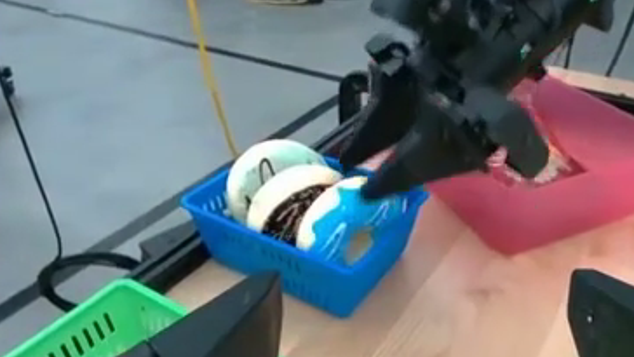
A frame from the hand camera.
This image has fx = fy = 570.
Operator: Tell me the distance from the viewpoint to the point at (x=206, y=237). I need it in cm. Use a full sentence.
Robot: In camera coordinates, the point at (x=206, y=237) has a depth of 42.0 centimeters.
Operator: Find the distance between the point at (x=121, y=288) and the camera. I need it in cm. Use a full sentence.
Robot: The distance from the camera to the point at (x=121, y=288) is 34.5 centimeters.
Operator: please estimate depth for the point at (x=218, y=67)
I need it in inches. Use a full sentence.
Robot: The distance from the camera to the point at (x=218, y=67) is 123.3 inches.
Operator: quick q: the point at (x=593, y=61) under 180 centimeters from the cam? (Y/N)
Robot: N
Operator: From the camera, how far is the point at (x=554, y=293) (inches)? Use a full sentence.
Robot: The point at (x=554, y=293) is at a depth of 15.5 inches.
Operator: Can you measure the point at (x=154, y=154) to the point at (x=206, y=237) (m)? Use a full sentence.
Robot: A straight line from the point at (x=154, y=154) to the point at (x=206, y=237) would be 2.002 meters long.
